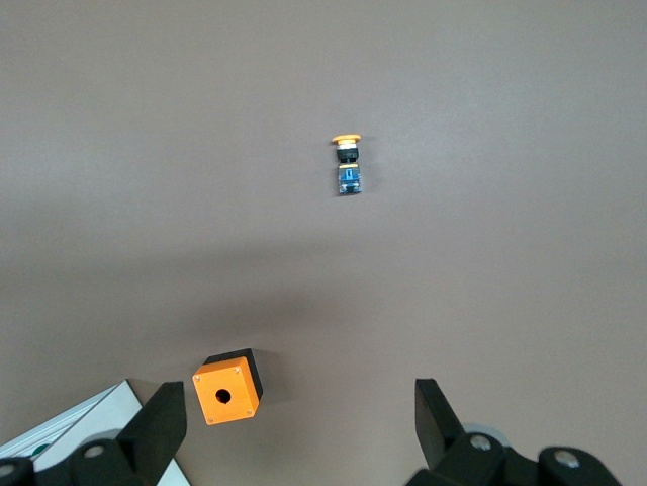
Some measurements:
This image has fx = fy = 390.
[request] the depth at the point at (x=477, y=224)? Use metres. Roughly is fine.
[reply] 0.55 m
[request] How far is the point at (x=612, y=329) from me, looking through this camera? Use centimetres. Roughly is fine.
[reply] 56 cm
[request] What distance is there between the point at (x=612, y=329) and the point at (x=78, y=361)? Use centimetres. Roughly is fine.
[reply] 82 cm
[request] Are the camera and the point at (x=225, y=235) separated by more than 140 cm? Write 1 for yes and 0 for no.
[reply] 0
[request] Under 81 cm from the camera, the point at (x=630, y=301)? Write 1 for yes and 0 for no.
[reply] 1
